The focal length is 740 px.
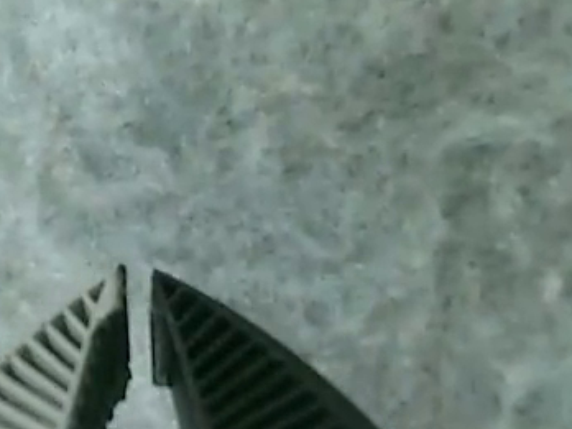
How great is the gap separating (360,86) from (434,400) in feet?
0.206

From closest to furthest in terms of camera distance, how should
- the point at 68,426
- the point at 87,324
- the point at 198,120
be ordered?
1. the point at 68,426
2. the point at 87,324
3. the point at 198,120

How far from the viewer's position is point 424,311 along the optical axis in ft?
0.476

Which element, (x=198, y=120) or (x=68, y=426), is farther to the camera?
(x=198, y=120)

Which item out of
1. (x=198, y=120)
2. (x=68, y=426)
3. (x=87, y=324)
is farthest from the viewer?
(x=198, y=120)

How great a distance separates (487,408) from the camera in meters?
0.151

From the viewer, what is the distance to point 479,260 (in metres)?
0.144

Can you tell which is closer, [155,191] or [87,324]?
[87,324]

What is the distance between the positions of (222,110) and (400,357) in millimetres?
58

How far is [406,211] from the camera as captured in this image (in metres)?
0.141

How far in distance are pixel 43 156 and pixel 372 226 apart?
62 millimetres

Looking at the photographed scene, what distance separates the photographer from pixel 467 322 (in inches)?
5.77

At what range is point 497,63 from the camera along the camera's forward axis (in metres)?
0.137

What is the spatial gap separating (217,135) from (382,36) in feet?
0.111

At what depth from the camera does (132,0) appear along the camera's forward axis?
127mm

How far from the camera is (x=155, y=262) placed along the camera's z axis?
0.137 metres

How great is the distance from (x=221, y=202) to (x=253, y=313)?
2.2cm

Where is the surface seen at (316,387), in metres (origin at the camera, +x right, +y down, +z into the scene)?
(0.004, 0.023, 0.099)

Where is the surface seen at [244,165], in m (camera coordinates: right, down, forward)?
(-0.008, -0.009, 0.135)

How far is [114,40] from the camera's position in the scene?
128mm

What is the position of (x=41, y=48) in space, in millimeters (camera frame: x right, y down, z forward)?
(-43, -29, 127)
